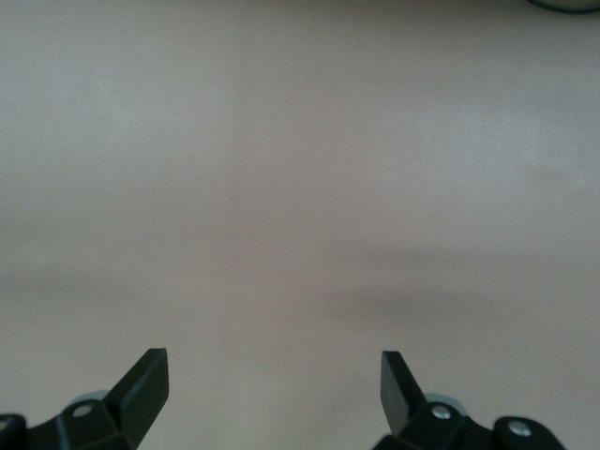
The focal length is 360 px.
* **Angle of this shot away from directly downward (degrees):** 10°
